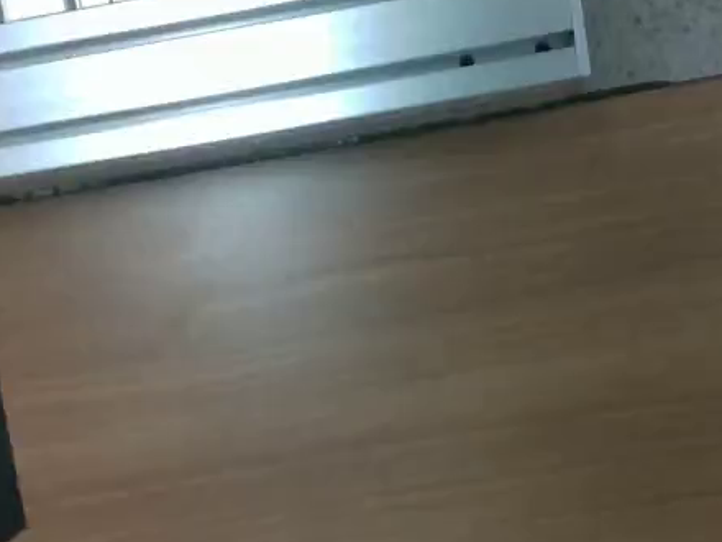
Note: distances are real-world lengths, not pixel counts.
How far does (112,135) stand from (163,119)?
0.021 m

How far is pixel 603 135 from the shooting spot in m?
0.452

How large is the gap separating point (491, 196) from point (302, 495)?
16.3cm

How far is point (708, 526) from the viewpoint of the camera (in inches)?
17.77

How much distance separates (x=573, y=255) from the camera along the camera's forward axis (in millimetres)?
453

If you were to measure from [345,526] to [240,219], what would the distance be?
15.0 centimetres

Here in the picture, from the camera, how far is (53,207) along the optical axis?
0.467 metres

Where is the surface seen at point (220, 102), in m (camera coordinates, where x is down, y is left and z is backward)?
(-0.066, 0.056, -0.402)

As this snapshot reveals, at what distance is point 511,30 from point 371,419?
18.3 cm

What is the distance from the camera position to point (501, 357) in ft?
1.495

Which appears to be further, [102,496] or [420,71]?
[102,496]

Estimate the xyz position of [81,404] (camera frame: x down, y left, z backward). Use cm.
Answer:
(6.3, 13.1, -46.7)

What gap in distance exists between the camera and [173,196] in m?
0.463

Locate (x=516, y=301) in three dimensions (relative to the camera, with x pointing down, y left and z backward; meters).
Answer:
(0.014, -0.070, -0.455)

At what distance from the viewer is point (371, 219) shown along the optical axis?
0.458 m

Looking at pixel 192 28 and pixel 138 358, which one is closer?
pixel 192 28

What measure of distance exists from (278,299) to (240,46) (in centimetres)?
12.1

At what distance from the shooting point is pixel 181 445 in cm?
46.5

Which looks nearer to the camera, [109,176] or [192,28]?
[192,28]

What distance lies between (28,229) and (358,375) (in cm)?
16.7

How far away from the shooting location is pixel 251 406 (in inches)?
18.21
